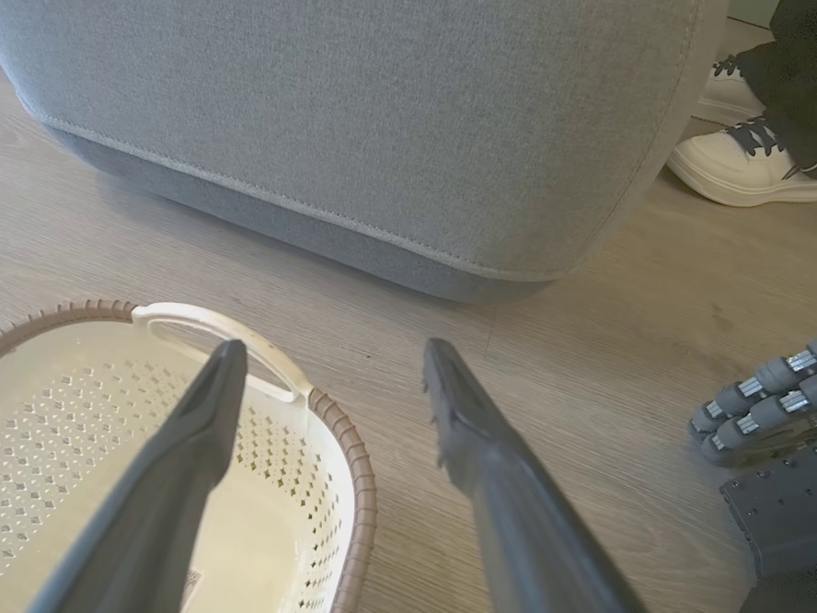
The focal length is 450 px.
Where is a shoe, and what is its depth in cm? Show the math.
Pixel: (733, 163)
Endpoints: (722, 203), (778, 138)
Span in the image = sqrt((778 - 722)^2 + (203 - 138)^2) = 86 px
True span: about 11.2 cm
Distance = focal length * true span / span in the image = 450 * 11.2 / 86 = 58.6 cm
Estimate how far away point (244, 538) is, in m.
0.32
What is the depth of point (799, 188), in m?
0.64
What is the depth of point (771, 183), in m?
0.62
